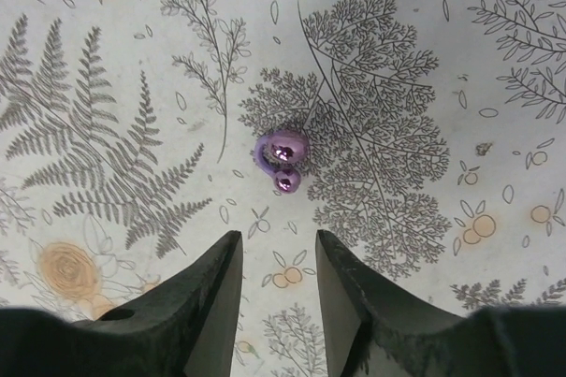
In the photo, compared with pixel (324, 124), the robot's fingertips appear lower.
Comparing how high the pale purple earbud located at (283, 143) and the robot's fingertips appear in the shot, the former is higher.
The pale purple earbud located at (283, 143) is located 51 mm from the end effector's fingertips.
